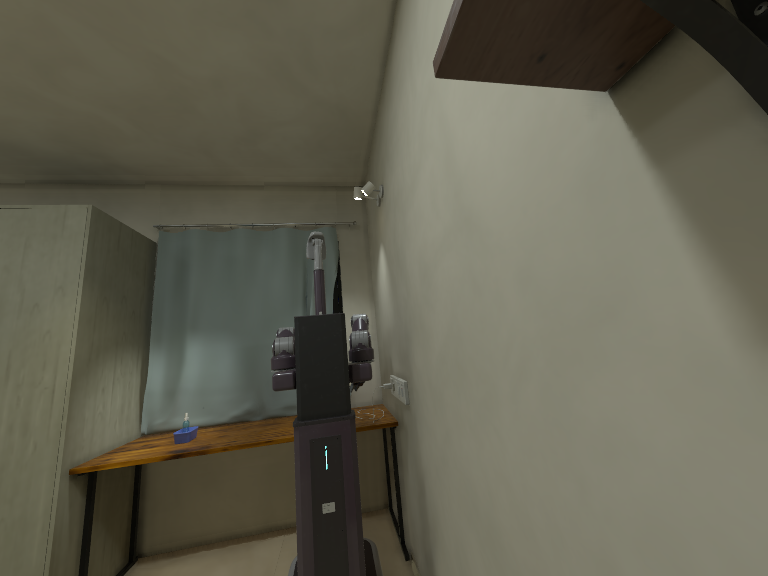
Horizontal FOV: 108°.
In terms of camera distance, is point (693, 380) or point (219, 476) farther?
point (219, 476)

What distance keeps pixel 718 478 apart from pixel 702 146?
307 millimetres

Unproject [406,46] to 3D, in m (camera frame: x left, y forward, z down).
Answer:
(-0.088, 1.113, -0.949)

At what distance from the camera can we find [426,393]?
1.113 m

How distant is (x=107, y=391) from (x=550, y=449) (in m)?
2.234

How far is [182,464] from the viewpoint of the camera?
1923mm

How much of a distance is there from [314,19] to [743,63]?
156.6cm

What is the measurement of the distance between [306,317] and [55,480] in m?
1.442

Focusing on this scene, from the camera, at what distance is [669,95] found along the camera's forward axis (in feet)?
0.927

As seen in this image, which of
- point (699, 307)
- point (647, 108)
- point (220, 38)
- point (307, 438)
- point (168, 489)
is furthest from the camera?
point (168, 489)

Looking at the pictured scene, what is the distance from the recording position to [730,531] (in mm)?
256

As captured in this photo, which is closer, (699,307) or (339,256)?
(699,307)

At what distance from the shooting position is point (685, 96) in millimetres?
270

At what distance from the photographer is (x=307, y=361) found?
1.178 metres

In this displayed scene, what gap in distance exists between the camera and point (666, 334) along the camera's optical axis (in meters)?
0.297

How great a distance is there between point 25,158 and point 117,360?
151.5 centimetres

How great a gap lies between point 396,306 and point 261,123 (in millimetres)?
1429

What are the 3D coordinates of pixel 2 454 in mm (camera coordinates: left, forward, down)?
(1774, 1316, 774)

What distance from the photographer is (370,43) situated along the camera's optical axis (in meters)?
1.367

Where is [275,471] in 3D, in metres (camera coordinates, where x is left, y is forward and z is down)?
(0.768, 2.005, 1.300)

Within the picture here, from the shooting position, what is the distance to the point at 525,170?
49.2cm

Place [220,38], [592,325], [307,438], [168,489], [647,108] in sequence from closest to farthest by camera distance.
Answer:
[647,108]
[592,325]
[307,438]
[220,38]
[168,489]
